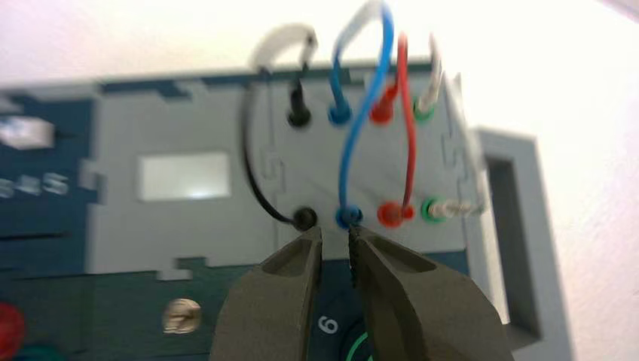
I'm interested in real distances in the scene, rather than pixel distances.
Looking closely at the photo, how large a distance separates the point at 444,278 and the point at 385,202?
90 millimetres

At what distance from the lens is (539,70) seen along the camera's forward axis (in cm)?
28.0

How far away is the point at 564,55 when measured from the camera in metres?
0.282

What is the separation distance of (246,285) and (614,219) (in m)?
0.315

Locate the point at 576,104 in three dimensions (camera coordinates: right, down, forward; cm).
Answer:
(22.3, -6.5, 27.4)

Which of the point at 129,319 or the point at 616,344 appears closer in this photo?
the point at 129,319

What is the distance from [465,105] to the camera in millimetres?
274

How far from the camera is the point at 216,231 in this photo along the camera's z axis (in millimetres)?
171

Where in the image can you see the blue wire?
(368,101)

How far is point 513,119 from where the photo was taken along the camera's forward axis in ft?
0.893

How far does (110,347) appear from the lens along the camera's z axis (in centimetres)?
16.2

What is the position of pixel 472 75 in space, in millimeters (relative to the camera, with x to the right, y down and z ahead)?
(135, -91, 279)

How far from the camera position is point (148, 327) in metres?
0.163

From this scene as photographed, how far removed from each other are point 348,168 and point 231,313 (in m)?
0.116

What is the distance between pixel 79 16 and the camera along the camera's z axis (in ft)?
0.946

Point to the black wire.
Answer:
[258, 189]

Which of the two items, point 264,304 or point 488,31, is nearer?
point 264,304

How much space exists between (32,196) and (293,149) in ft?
0.476

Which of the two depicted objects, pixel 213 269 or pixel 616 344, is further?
pixel 616 344
